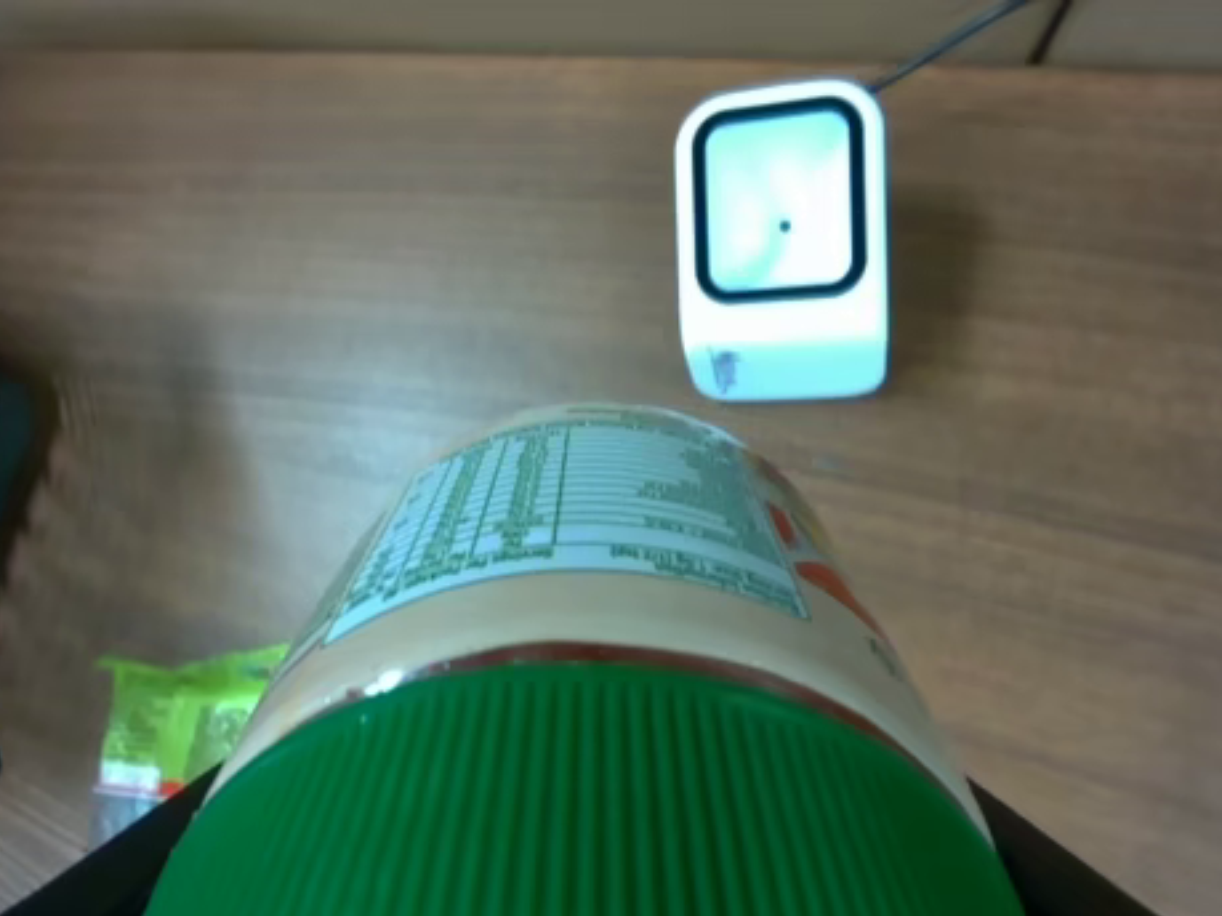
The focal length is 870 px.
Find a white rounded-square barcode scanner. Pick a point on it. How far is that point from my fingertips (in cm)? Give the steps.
Where the fingertips would meet: at (589, 793), depth ≈ 9.5 cm
White rounded-square barcode scanner: at (778, 145), depth ≈ 37.0 cm
Forward = object depth − fingertip depth = 37.0 − 9.5 = 27.5 cm
Right of the fingertips ≈ 8.1 cm
Down from the fingertips ≈ -17.7 cm
Distance = √(forward² + right² + down²) = √(27.5² + 8.1² + (-17.7)²) = 33.7 cm
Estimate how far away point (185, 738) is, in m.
0.447
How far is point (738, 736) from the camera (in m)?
0.061
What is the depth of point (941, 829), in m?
0.065
